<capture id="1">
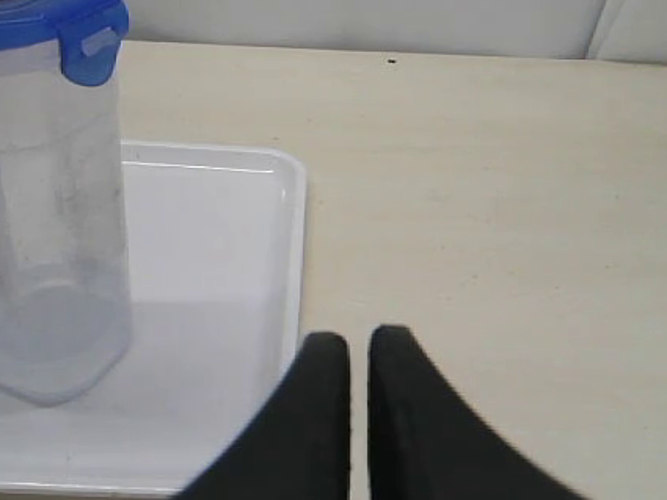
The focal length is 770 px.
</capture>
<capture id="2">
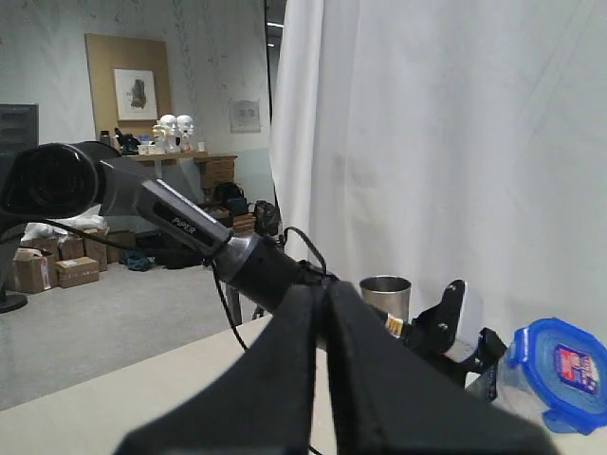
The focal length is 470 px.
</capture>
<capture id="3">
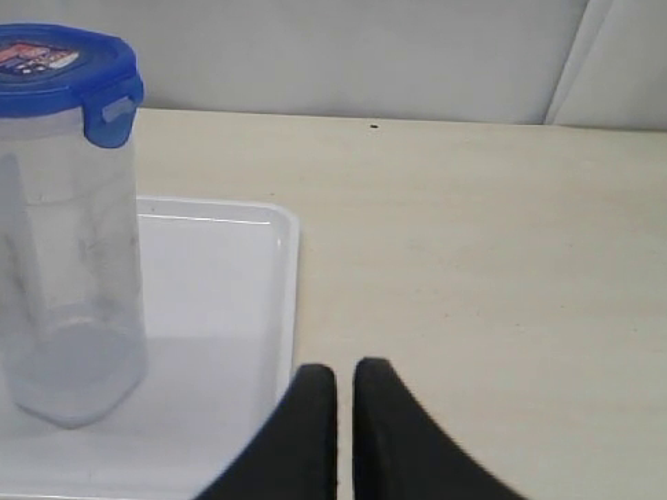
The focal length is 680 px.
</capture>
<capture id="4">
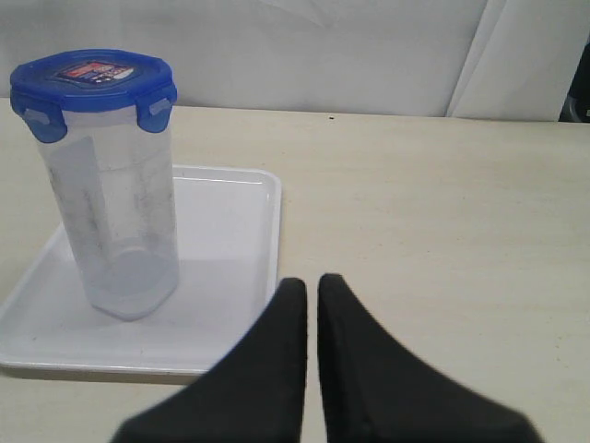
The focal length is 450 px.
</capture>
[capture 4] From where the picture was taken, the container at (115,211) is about 28.2cm away.
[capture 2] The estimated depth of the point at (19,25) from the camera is 364.7cm.
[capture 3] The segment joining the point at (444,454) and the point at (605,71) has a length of 65.2cm.
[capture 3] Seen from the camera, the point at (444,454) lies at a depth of 8.3cm.
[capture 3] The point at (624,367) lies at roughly 41.5cm from the camera.
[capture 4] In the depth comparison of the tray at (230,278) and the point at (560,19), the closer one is the tray at (230,278).
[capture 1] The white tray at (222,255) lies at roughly 44.6cm from the camera.
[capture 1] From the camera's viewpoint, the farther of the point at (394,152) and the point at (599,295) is the point at (394,152).
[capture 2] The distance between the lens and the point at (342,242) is 101.6cm.
